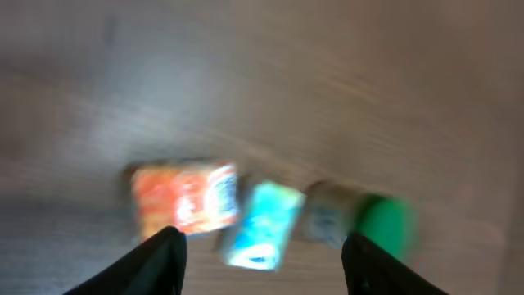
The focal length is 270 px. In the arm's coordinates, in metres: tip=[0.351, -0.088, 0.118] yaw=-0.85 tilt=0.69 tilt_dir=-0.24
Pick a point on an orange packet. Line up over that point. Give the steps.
Orange packet: pixel (186, 197)
Spot straight below the gripper: (175, 186)
Offset right in the image ~ 0.007 m
Offset up in the image ~ -0.007 m
Image right, in the arm's axes = (cos(yaw), sin(yaw)) = (cos(-0.85), sin(-0.85)) = (0.660, -0.751)
Image up, in the arm's axes = (-sin(yaw), cos(yaw)) = (0.751, 0.660)
Move = offset right * image right + offset up * image up = 0.007 * (0.660, -0.751) + (-0.007) * (0.751, 0.660) = (-0.001, -0.010) m
New position = tip + move = (0.351, -0.088) + (-0.001, -0.010) = (0.350, -0.098) m
Distance to move = sqrt((-0.001)**2 + (-0.010)**2) = 0.010 m
Lined up to begin with (within 0.02 m)? 0.010 < 0.02, so yes
